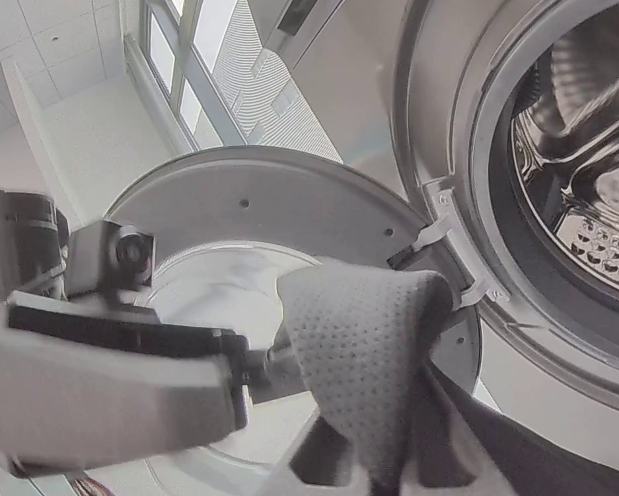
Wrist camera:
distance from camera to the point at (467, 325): 309 millimetres
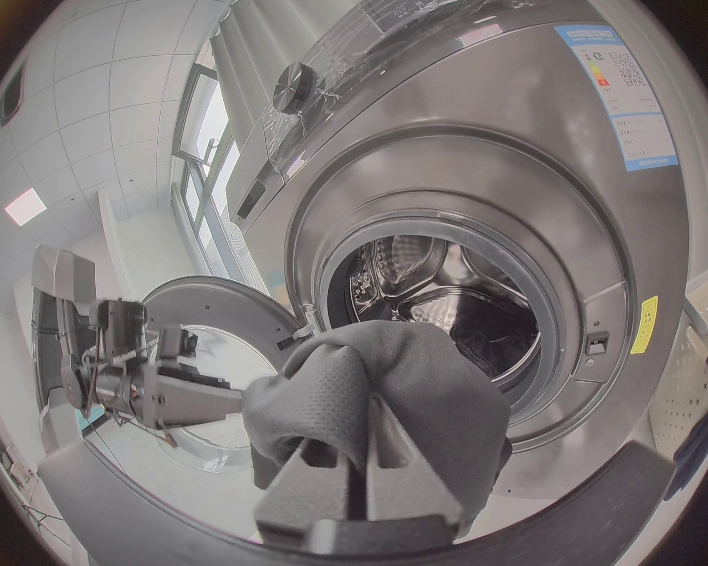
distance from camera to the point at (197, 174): 2023 millimetres
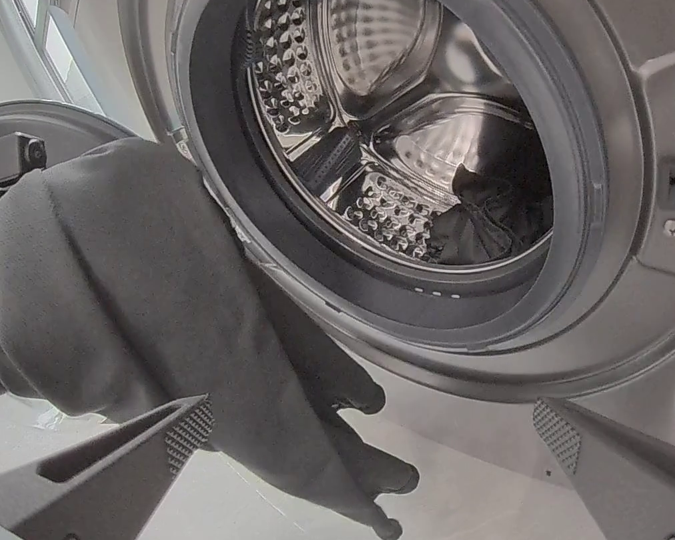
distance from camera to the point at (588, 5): 71 millimetres
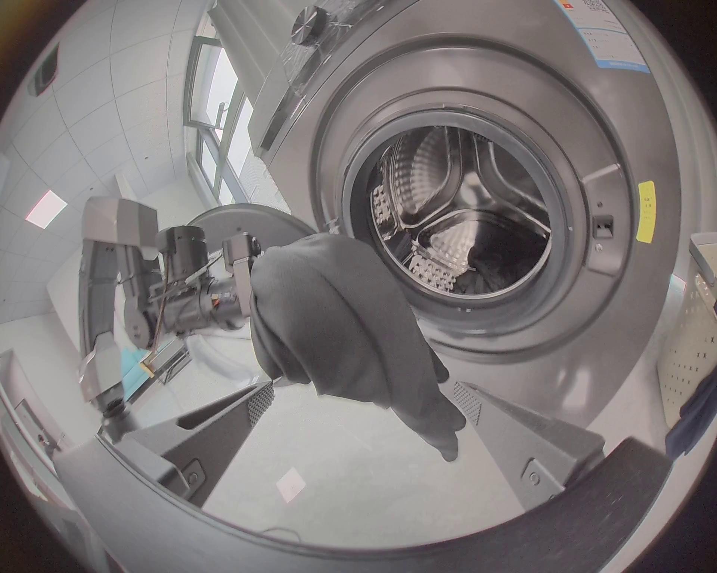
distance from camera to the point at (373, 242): 381 millimetres
